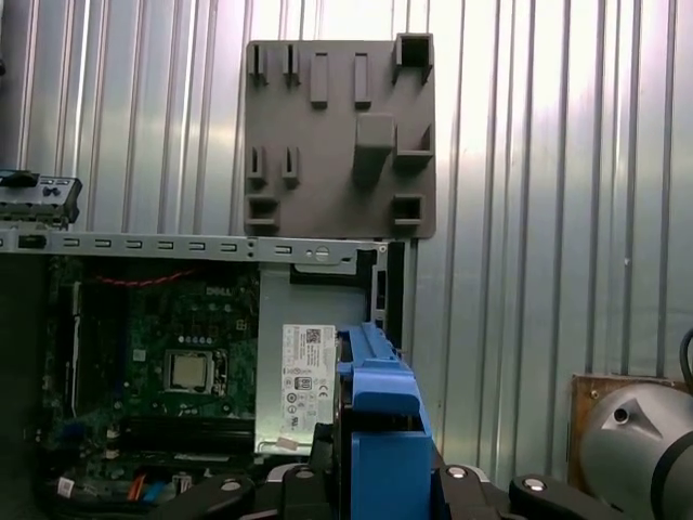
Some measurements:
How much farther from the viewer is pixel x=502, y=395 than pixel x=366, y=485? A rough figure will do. Around 356 mm
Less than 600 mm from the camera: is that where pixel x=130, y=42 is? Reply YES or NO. YES
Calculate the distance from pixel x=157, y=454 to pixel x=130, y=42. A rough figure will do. Around 445 mm
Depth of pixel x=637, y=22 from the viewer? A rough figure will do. Around 481 mm
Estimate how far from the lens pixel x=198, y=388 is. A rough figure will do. Around 439 mm
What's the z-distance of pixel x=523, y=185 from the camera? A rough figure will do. Around 472 mm
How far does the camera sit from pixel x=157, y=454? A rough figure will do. Around 426 mm
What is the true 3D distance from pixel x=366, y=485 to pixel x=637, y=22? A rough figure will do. Around 595 mm
